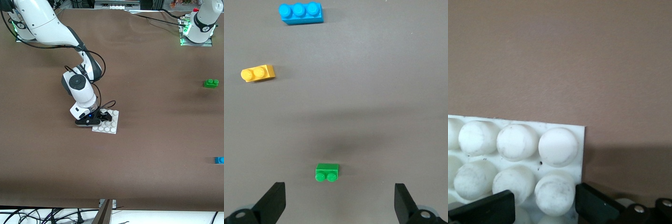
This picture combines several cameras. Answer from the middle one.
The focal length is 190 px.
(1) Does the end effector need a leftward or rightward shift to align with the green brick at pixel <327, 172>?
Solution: Left
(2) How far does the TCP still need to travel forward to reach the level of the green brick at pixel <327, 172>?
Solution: Roughly 358 millimetres
